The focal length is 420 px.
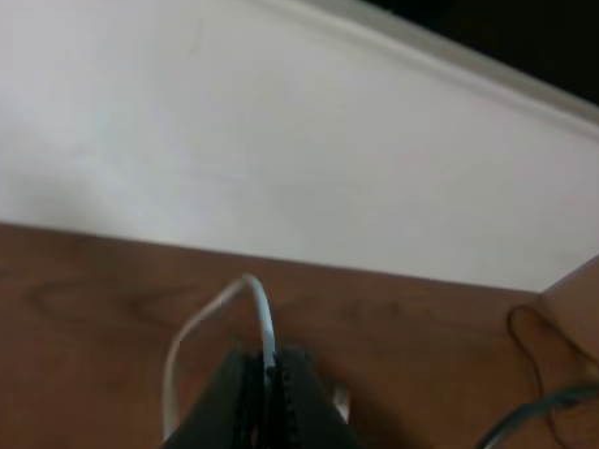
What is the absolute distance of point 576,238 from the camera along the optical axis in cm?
84.3

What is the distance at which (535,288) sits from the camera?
97.9cm

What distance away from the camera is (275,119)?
475 mm

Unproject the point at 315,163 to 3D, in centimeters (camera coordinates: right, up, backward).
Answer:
(1.9, 7.8, -54.1)

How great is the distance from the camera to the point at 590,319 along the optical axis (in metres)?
0.907

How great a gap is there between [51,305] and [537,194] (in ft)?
2.351

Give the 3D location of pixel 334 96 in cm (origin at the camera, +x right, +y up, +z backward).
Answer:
(3.7, 14.2, -47.2)

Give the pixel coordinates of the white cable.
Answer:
(262,310)

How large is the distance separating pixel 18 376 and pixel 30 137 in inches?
9.64

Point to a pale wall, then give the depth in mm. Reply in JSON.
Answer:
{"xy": [107, 117], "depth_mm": 423}

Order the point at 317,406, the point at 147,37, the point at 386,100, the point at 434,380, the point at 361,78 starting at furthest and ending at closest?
the point at 434,380 > the point at 386,100 > the point at 361,78 > the point at 147,37 > the point at 317,406

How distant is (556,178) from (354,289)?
35.6cm

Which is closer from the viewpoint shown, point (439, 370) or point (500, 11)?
point (500, 11)

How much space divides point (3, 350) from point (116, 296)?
0.431 feet

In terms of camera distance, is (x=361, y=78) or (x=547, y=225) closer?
(x=361, y=78)

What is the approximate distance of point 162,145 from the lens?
0.464m

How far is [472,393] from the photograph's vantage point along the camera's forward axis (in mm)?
692

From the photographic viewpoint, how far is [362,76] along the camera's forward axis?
0.462 meters

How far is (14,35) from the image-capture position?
0.346m
